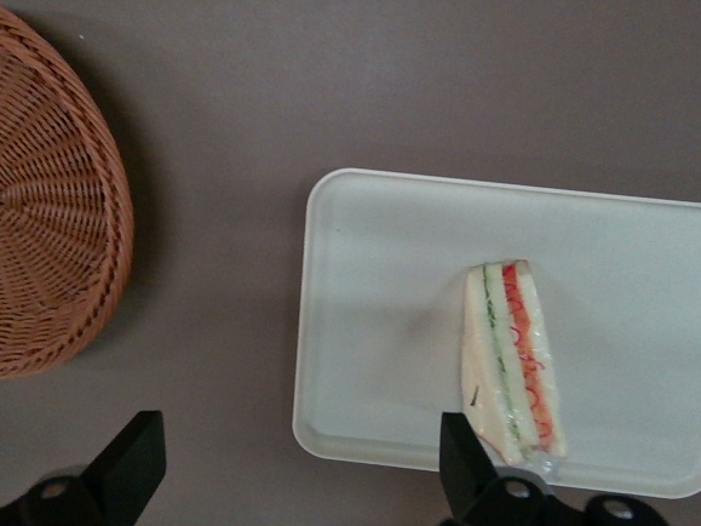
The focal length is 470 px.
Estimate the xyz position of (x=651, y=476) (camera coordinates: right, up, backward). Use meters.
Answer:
(0.273, -0.194, -0.427)

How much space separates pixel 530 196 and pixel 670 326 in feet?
0.530

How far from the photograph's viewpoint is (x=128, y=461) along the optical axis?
0.395 ft

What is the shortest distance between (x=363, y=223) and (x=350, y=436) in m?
0.202

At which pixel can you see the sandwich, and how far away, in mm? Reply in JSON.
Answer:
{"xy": [510, 358], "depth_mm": 336}

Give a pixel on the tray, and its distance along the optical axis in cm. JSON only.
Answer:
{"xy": [374, 335], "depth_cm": 40.3}

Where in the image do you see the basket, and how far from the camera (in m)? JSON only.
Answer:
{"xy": [23, 201], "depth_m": 0.371}

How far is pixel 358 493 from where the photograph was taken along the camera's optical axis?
455mm

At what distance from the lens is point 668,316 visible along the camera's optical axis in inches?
15.07

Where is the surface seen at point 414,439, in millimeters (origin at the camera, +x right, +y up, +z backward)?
(59, -162, -431)

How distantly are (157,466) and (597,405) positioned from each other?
0.389 metres

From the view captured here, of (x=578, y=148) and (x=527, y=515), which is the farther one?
(x=578, y=148)

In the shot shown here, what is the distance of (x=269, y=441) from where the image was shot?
442 mm

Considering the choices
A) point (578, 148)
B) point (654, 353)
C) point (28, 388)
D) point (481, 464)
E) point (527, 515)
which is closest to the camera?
point (527, 515)

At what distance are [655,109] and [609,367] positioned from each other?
0.207 meters

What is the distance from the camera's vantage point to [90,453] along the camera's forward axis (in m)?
0.458

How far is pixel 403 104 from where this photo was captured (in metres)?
0.348

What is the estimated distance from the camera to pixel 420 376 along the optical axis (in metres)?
0.412

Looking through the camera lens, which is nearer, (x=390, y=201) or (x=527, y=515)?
(x=527, y=515)

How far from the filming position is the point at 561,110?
343 millimetres
